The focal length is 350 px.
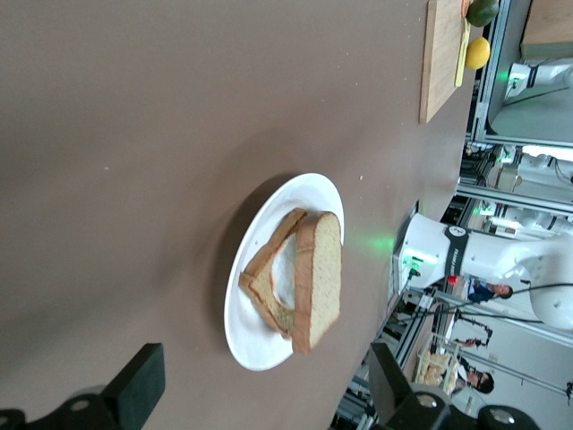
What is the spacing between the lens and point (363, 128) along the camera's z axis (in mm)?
539

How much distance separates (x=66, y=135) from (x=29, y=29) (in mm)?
53

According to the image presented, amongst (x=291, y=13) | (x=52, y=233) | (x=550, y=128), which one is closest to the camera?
(x=52, y=233)

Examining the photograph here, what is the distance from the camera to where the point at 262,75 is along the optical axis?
1.055 ft

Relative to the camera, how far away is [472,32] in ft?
3.065

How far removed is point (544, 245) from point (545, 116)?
5.986 feet

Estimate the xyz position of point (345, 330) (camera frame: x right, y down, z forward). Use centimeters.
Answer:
(11.0, 21.9, 68.4)

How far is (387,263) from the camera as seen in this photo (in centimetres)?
83.9

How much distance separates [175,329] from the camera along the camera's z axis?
0.302 m

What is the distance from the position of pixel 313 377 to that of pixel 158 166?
491 millimetres

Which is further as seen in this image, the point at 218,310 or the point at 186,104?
the point at 218,310

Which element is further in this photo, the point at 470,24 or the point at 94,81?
the point at 470,24

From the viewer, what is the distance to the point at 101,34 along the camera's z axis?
7.89 inches

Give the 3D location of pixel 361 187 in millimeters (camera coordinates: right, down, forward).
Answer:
(121, -53, 586)

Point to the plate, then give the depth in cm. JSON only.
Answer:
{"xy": [259, 335], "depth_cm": 38.8}

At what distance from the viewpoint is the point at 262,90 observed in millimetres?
326

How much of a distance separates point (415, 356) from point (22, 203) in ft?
6.103

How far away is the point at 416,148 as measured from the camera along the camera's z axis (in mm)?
814
